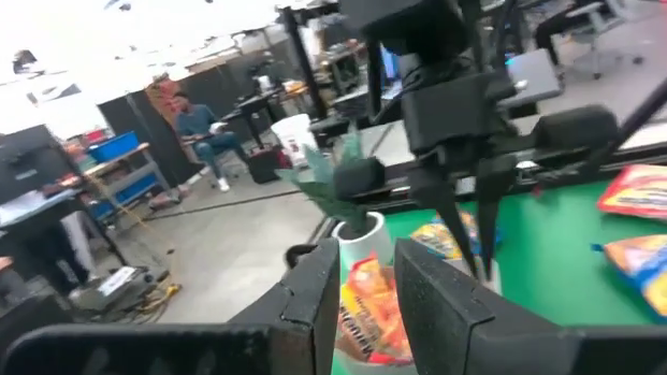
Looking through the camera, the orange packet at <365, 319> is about 0.4 meters away.
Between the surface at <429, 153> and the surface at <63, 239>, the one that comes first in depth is the surface at <429, 153>.
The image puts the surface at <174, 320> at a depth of 2.4 meters.
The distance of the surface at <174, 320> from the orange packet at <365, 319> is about 2.4 meters.
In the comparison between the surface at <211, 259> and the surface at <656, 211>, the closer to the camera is the surface at <656, 211>.
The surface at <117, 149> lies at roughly 4.3 meters from the camera.
